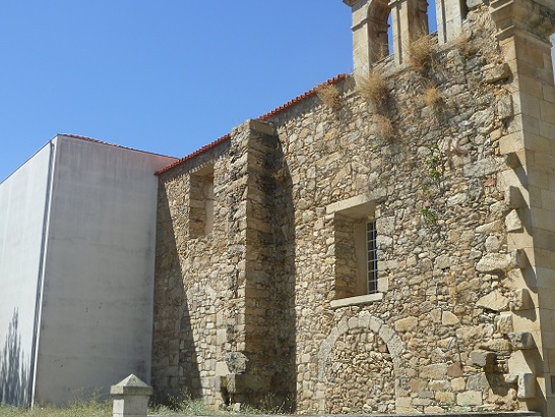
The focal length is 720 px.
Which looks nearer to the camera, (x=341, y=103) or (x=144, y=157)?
(x=341, y=103)

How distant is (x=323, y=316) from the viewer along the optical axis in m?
12.0

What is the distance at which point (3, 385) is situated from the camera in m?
16.1

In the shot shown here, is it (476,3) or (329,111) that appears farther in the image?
(329,111)

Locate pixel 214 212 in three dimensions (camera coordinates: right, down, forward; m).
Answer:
(-1.30, 0.07, 14.83)

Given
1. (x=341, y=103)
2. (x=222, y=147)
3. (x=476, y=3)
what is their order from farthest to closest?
(x=222, y=147)
(x=341, y=103)
(x=476, y=3)

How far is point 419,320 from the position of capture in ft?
33.8

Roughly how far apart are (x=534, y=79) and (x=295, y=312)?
220 inches

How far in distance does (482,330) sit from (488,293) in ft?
1.57

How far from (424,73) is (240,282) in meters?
5.03

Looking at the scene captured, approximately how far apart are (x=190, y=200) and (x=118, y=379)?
4.20m

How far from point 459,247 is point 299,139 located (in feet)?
14.2

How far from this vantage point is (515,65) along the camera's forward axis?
31.4 feet

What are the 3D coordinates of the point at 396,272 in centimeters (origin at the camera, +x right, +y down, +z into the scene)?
(178, 94, 1080)

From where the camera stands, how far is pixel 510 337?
353 inches

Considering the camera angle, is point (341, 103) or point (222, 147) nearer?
point (341, 103)

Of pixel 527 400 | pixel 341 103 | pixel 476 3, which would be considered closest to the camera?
pixel 527 400

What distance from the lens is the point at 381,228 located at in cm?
1120

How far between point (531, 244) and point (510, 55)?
258cm

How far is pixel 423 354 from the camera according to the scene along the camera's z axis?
1015 cm

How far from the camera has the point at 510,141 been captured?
944cm

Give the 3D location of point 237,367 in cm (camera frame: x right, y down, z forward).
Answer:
(-71, 280, 1275)

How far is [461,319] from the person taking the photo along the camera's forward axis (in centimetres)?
971
